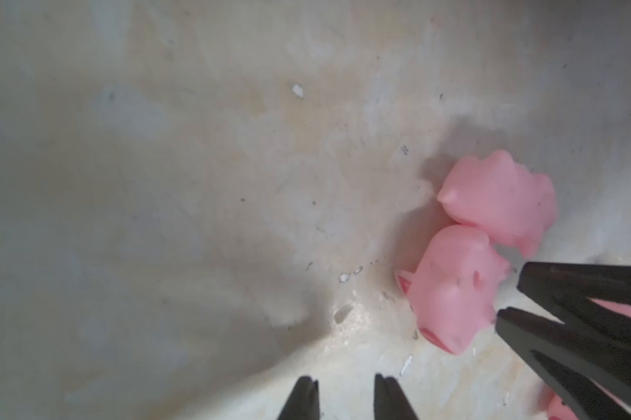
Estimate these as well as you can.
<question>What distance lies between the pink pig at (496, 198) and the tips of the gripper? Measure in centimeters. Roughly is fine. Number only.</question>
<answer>8</answer>
